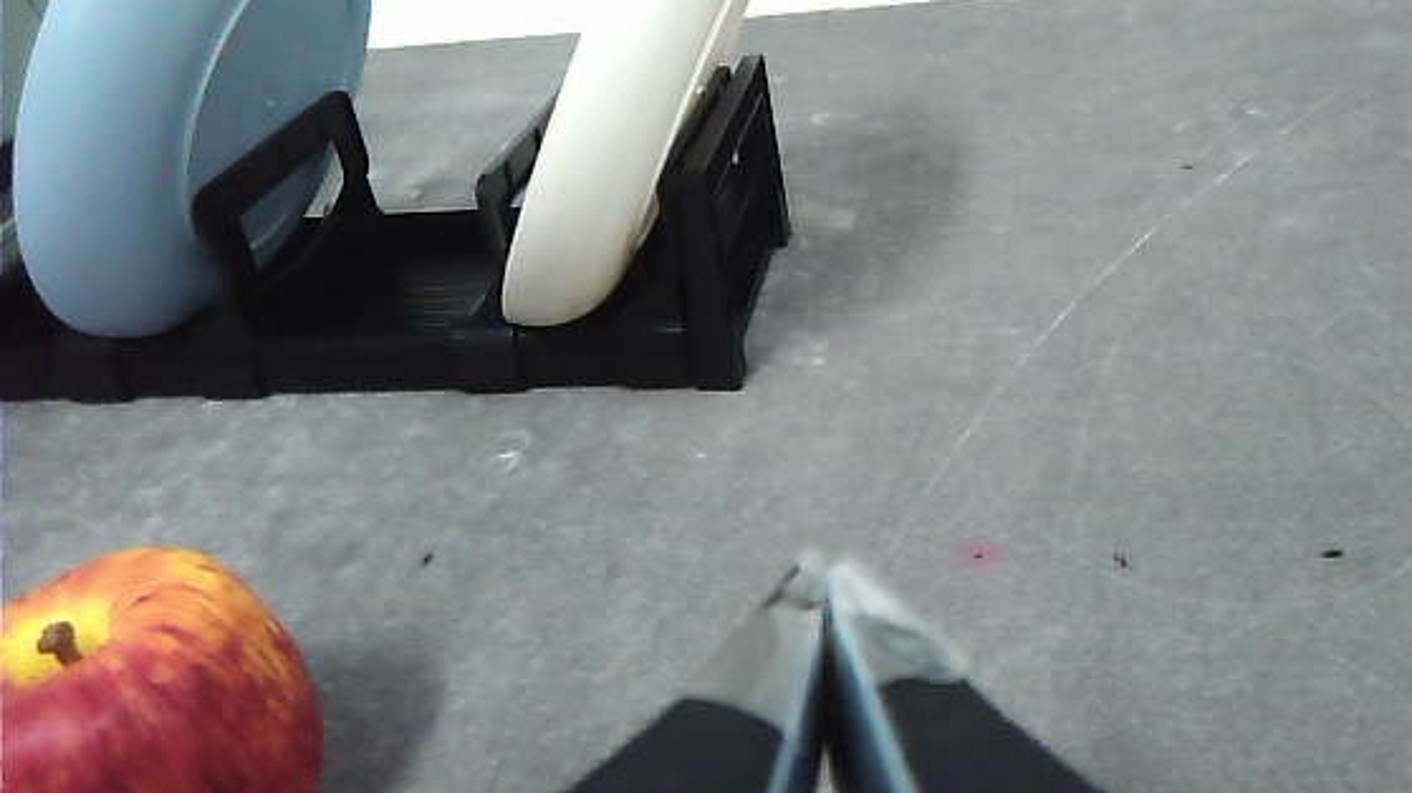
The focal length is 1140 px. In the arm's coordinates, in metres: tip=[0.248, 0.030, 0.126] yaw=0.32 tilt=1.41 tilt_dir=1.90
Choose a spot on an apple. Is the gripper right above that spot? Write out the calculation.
Apple: at (142, 718)
Where the gripper would land: below the picture
Error right in the picture ≈ -0.130 m
Error up in the picture ≈ 0.046 m
Picture right, in the arm's axes = (cos(yaw), sin(yaw)) = (cos(0.32), sin(0.32)) = (0.949, 0.315)
Picture up, in the arm's axes = (-sin(yaw), cos(yaw)) = (-0.315, 0.949)
Move = error right × picture right + error up × picture up = -0.130 × (0.949, 0.315) + 0.046 × (-0.315, 0.949) = (-0.138, 0.003) m
New position = tip + move = (0.248, 0.030) + (-0.138, 0.003) = (0.110, 0.033) m
Length of the move = √((-0.138)² + 0.003²) = 0.138 m
Lined up (within 0.02 m)? 0.138 ≥ 0.02, so no
